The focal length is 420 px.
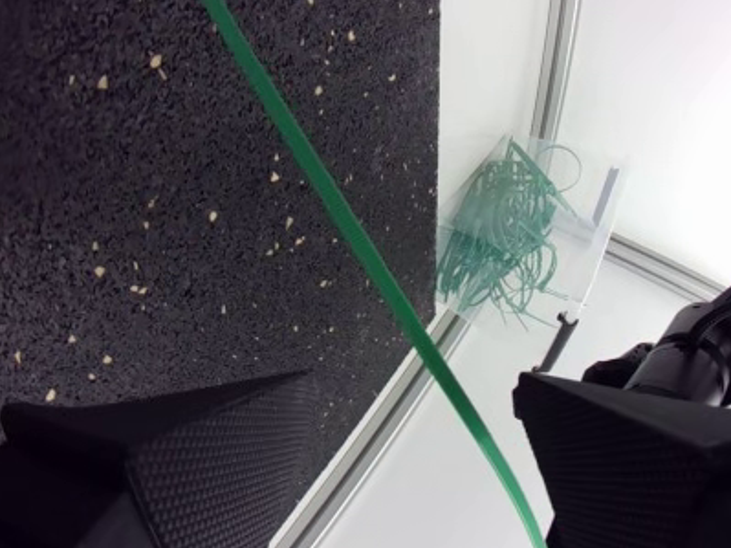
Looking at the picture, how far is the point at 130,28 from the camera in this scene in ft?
0.353

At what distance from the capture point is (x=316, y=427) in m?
0.377

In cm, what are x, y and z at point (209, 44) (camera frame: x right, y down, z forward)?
(-6.4, -8.8, 13.7)

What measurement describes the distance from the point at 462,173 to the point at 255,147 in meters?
0.322

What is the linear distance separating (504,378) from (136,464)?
63.3 centimetres

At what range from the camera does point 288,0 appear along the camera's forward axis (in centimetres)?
15.4

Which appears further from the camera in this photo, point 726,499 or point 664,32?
point 664,32

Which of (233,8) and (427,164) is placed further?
(427,164)

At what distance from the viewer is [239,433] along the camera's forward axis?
0.238 feet

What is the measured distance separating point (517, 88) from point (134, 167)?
1.655ft

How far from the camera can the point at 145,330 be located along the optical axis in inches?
6.78

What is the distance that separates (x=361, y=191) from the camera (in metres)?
0.278

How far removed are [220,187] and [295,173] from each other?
4.9cm

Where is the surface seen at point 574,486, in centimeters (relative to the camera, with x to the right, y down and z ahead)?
(4.1, 4.4, 6.9)

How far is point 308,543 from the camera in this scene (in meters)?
0.457

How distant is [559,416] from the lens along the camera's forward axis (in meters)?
0.076

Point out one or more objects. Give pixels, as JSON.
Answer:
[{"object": "green cable tie", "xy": [341, 206]}]

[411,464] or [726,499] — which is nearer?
[726,499]
